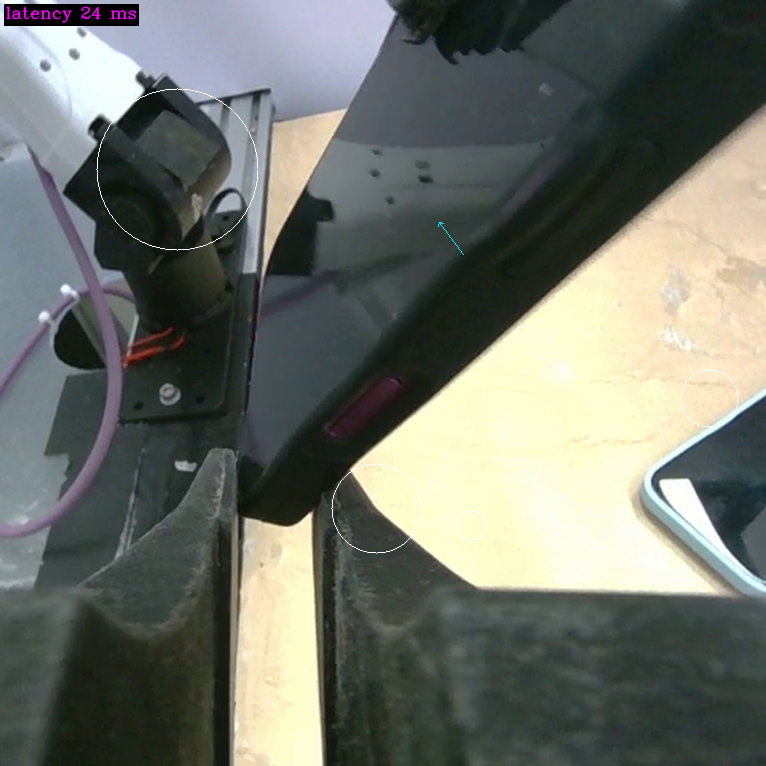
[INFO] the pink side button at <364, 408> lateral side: Right
